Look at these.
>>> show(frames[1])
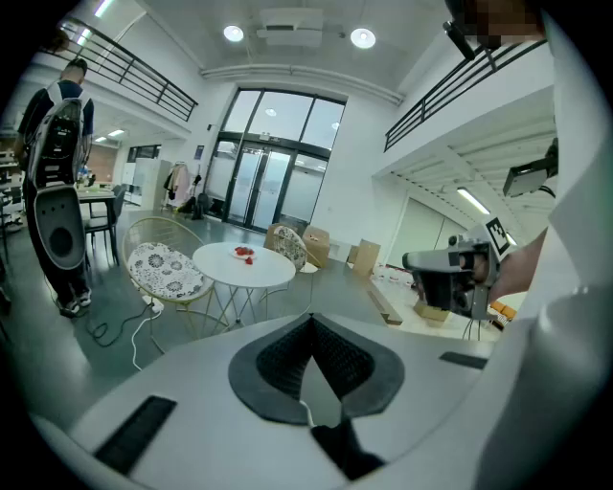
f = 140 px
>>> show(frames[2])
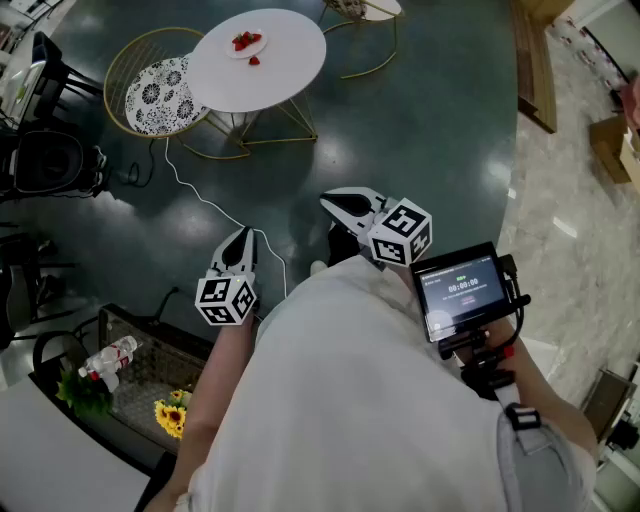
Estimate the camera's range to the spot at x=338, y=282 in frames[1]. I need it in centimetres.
250cm
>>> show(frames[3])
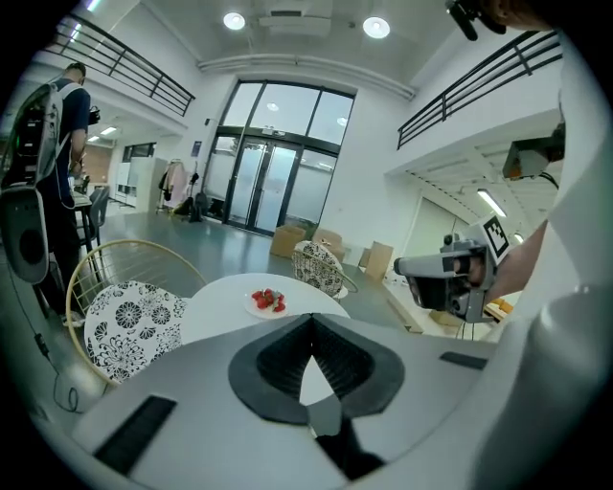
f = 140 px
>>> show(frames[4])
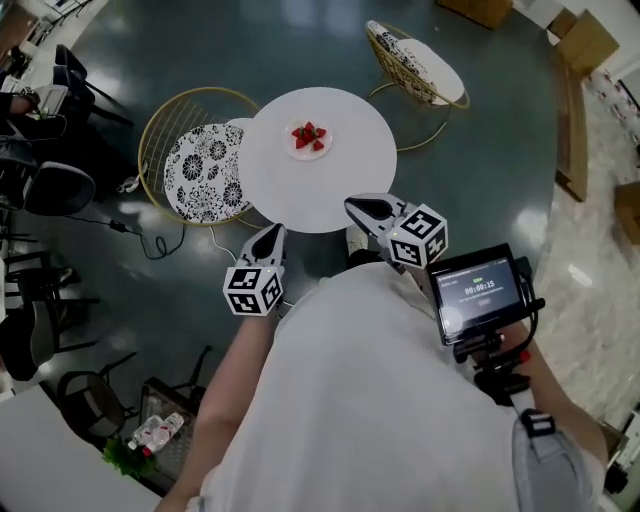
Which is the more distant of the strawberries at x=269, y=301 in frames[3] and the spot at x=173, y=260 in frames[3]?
the spot at x=173, y=260 in frames[3]
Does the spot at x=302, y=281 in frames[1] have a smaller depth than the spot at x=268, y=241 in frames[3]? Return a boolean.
true
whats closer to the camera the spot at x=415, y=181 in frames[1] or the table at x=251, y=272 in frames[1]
the table at x=251, y=272 in frames[1]
